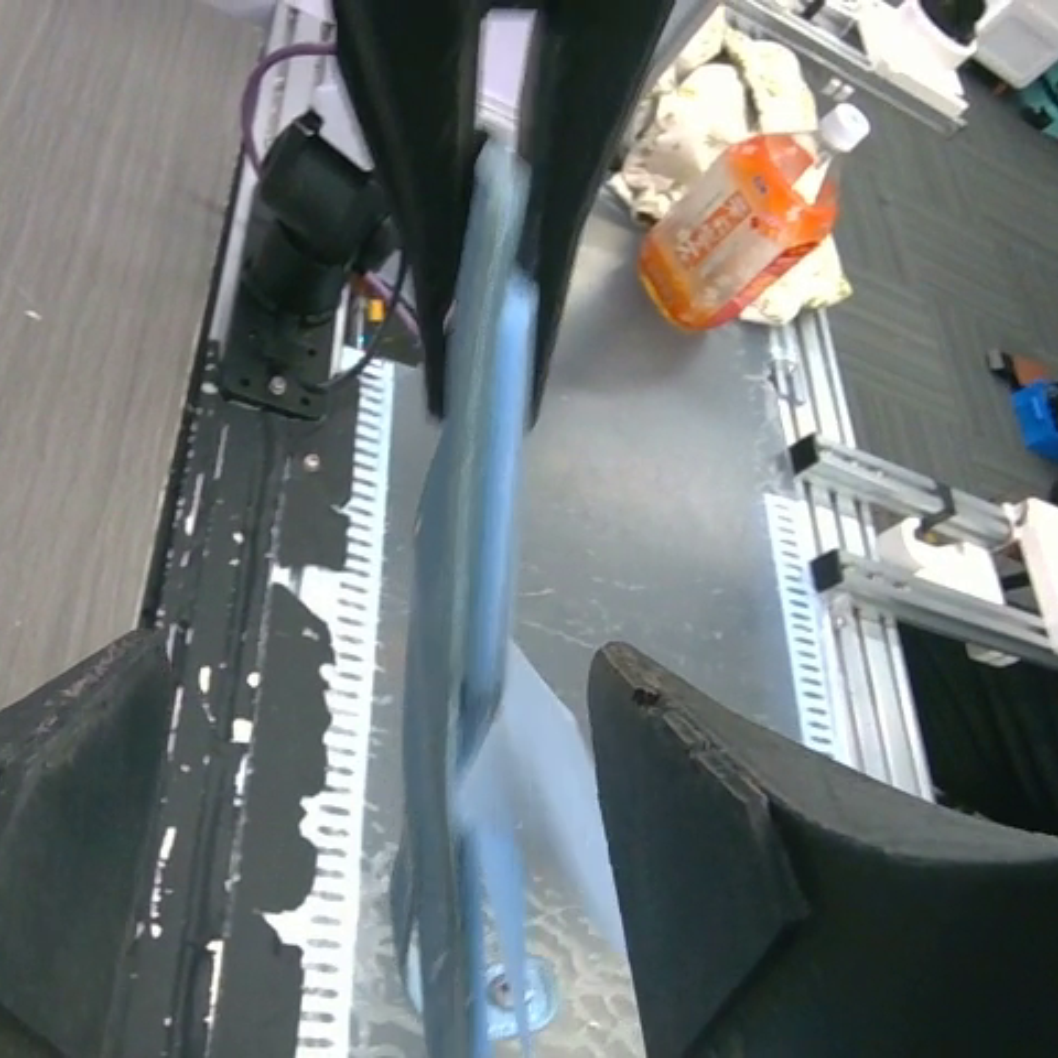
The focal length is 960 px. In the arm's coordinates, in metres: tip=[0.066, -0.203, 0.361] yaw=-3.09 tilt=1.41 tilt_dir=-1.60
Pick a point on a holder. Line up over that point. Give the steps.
Holder: pixel (474, 552)
Going straight down, the gripper lands at: (57, 923)
Offset right in the image ≈ -0.007 m, ignoring height (the point only appears right of the landing spot because of the viewpoint)
Offset up in the image ≈ -0.007 m, ignoring height (the point only appears above the landing spot because of the viewpoint)
Image right, in the arm's axes = (cos(yaw), sin(yaw)) = (cos(-3.09), sin(-3.09)) = (-0.999, -0.052)
Image up, in the arm's axes = (-sin(yaw), cos(yaw)) = (0.052, -0.999)
Move = offset right × image right + offset up × image up = -0.007 × (-0.999, -0.052) + (-0.007) × (0.052, -0.999) = (0.007, 0.007) m
Target = tip + move = (0.066, -0.203) + (0.007, 0.007) = (0.073, -0.196) m
Distance to move = √(0.007² + 0.007²) = 0.010 m
Lined up to begin with (within 0.02 m)? 0.010 < 0.02, so yes
